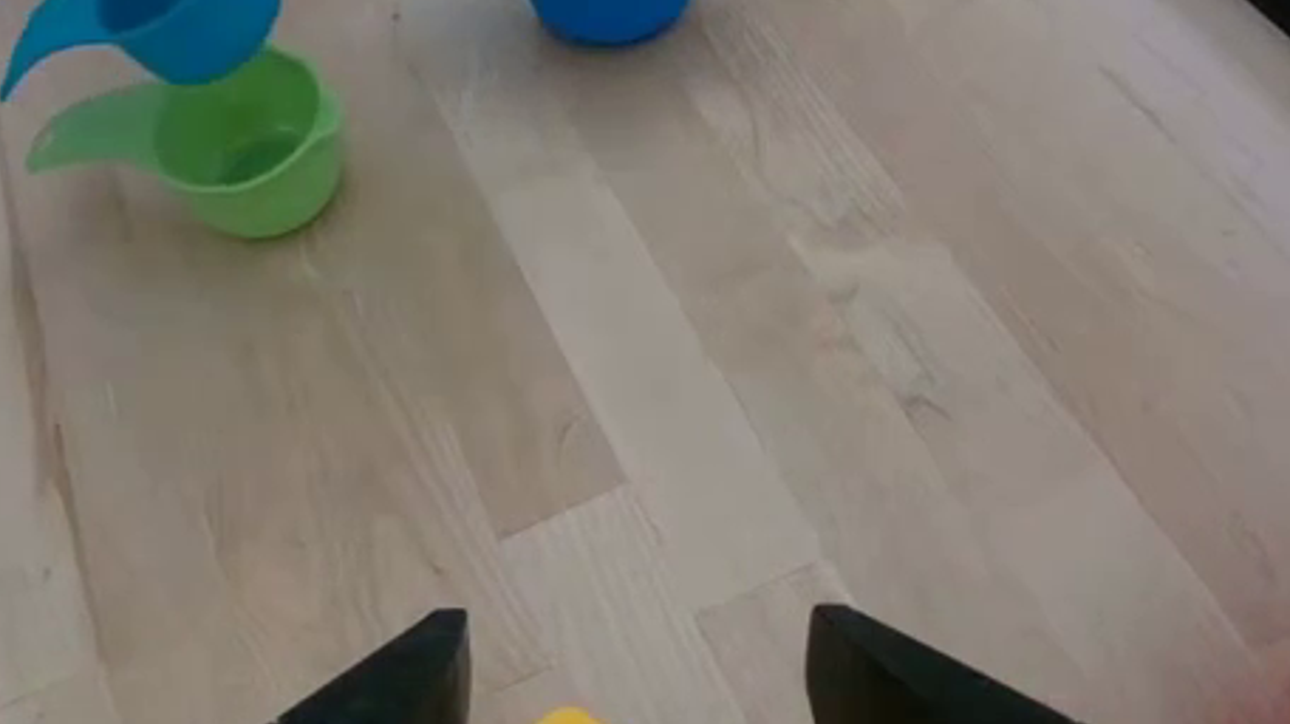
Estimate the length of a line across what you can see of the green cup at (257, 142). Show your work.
Real size ≈ 10.3 cm
Endpoints: (102, 93), (342, 169)
Size in pixels = √((342 - 102)² + (169 - 93)²) = 252 px
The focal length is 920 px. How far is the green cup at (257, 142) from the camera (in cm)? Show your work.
Distance from the camera = focal length · real size / size in pixels = 920 · 10.3 / 252 = 37.6 cm
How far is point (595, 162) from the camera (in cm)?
36.2
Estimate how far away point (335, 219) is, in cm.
37.0
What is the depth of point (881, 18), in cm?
37.1
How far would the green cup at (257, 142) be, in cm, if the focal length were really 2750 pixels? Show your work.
Distance from the camera = focal length · real size / size in pixels = 2750 · 10.3 / 252 = 112.4 cm
